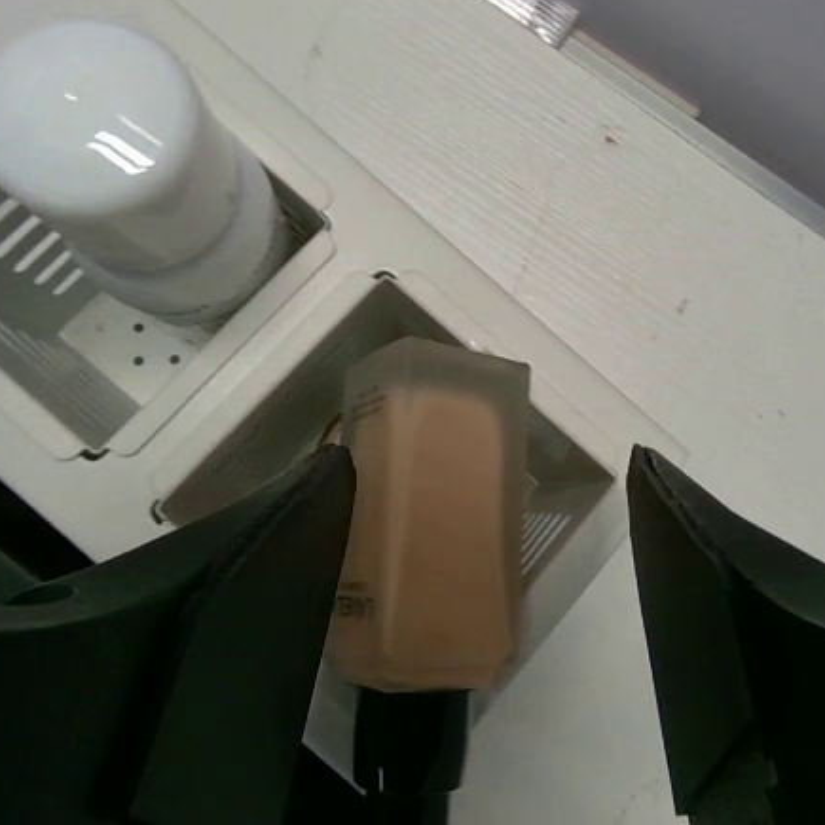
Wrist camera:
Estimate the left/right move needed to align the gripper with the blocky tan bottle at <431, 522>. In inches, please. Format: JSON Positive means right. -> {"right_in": -0.4}
